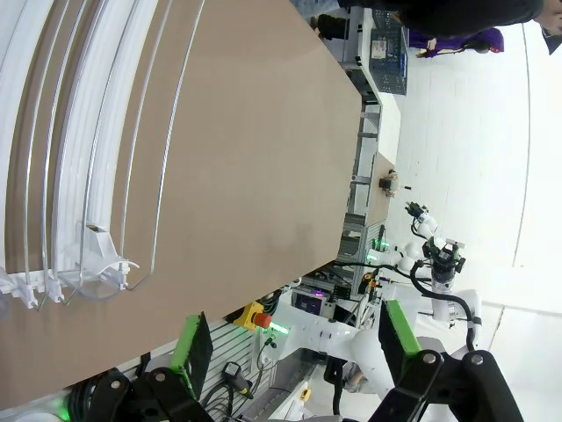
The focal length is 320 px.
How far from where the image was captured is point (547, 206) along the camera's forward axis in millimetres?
3355

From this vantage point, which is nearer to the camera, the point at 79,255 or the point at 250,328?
the point at 79,255

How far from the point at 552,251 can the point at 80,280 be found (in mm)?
4939

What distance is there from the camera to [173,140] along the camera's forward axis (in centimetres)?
35.3

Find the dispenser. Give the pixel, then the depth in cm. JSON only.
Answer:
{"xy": [80, 132], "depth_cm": 23.5}

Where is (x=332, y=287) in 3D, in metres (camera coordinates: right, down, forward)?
(0.415, 0.555, 2.865)

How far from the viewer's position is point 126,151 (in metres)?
0.295

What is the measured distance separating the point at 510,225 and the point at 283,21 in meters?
4.420

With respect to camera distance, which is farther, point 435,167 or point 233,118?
point 435,167

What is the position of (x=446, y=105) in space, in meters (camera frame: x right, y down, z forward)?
(2.287, -1.746, 3.948)

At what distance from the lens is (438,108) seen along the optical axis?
4.007 meters

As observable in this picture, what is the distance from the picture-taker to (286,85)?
567 millimetres

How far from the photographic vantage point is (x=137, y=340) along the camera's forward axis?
0.354 m

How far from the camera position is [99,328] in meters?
0.298

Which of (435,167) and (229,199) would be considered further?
(435,167)

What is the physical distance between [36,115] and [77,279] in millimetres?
147

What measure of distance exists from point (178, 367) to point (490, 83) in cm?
504.3

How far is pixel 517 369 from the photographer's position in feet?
11.187
